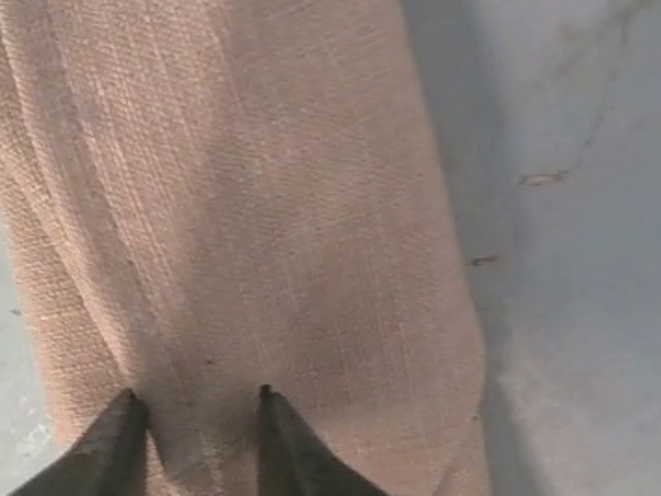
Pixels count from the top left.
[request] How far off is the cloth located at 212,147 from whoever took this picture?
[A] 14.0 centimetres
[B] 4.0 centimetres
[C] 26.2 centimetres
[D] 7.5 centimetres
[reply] A
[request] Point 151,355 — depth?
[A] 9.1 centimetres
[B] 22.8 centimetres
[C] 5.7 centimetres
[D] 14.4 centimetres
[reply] D
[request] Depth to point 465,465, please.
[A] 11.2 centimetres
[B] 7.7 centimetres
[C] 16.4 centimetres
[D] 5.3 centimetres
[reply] C
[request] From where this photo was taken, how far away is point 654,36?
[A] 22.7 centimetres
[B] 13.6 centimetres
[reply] B
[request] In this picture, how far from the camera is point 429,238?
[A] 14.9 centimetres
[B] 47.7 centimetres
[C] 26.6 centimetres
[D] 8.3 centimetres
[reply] A
